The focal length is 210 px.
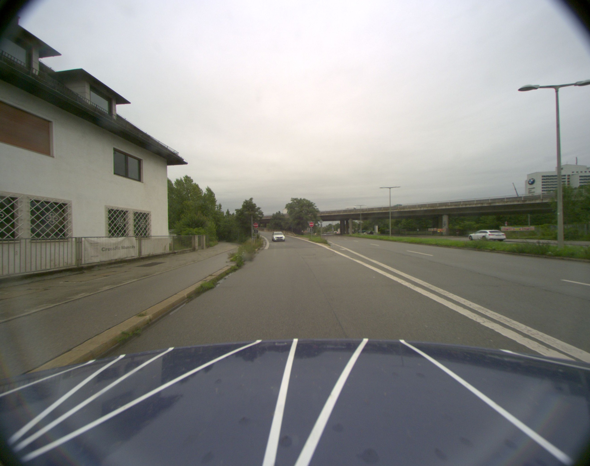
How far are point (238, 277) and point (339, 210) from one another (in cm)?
6661

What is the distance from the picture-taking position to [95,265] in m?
7.59

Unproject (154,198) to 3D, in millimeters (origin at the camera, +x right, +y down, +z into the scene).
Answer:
(-8912, -2286, 13031)

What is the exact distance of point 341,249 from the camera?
1734 centimetres

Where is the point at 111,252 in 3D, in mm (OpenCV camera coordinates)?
(-7366, 685, 8265)

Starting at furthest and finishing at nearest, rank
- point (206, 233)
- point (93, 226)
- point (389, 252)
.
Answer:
point (206, 233)
point (389, 252)
point (93, 226)

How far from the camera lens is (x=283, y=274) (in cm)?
837

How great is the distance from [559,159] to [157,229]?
72.8 ft

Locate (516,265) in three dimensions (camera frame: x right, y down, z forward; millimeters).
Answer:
(9168, 1252, 8605)

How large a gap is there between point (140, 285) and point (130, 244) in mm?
4340

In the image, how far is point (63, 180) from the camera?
27.5 ft

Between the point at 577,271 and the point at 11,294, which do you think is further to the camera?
the point at 577,271

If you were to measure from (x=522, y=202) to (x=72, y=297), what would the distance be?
2491 inches

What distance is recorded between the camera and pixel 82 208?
906cm

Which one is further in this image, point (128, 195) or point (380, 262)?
point (128, 195)

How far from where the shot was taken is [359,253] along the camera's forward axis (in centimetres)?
1410

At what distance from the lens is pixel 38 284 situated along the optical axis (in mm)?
5845

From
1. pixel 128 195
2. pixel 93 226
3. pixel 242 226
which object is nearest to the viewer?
pixel 93 226

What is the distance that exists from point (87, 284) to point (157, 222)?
311 inches

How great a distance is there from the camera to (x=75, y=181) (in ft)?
28.9

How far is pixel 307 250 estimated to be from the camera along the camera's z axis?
17.1 metres

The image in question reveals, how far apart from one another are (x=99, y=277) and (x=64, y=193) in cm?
428

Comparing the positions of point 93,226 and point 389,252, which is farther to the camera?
point 389,252
